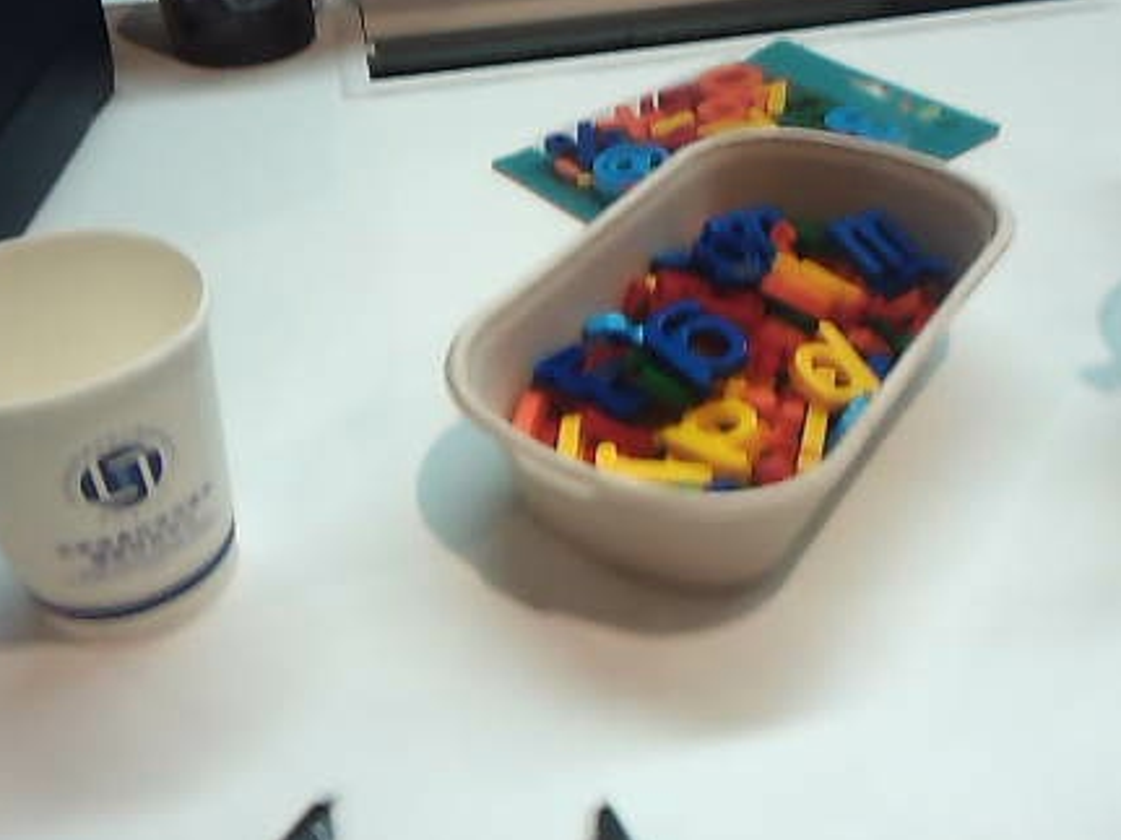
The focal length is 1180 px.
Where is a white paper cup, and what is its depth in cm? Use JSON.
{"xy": [48, 365], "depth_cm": 30.8}
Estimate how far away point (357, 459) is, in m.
0.358
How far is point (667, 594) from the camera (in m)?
0.311
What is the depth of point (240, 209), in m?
0.482
